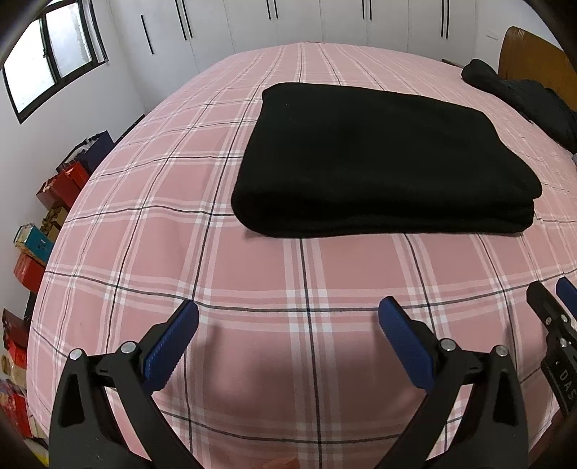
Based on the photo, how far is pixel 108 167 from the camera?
27.8cm

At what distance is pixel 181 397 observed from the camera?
9.8 cm

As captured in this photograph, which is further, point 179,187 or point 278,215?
point 179,187

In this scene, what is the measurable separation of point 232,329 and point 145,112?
2850 mm

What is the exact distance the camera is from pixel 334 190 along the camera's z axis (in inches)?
5.70

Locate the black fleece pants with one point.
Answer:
[382, 159]

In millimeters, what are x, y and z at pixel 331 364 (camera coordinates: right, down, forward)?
(24, 74, 109)

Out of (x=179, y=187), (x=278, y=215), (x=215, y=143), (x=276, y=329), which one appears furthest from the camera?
(x=215, y=143)

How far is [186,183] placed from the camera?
21.3cm

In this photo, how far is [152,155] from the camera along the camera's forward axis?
10.44 inches

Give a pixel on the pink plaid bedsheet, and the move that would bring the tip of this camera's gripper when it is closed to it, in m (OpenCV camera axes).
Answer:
[144, 253], offset (-0.126, -0.018, 0.034)

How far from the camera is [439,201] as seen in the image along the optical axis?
0.139 meters

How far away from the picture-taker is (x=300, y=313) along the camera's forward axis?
0.423 ft

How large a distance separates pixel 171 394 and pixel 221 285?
86 millimetres

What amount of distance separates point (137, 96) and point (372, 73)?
102.31 inches

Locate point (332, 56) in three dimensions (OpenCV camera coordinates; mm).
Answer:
(155, -629, 586)

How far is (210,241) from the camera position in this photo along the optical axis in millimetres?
166

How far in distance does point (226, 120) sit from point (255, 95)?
11.3 cm

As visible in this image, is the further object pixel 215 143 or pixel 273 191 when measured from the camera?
pixel 215 143
